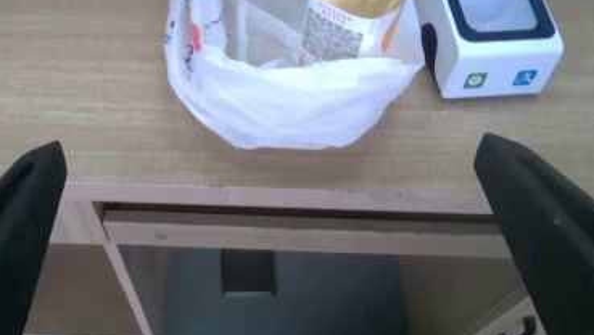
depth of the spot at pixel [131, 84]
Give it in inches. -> It's about 17.3 in away.
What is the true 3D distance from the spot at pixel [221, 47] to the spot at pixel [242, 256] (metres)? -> I'd say 0.744 m.
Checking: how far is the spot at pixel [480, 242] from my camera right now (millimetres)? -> The camera is 522 mm from the spot at pixel [480, 242].
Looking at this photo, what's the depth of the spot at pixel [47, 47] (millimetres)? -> 450 mm or so.
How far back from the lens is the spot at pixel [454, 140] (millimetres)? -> About 451 mm from the camera.
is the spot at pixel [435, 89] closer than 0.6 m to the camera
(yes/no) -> Yes.
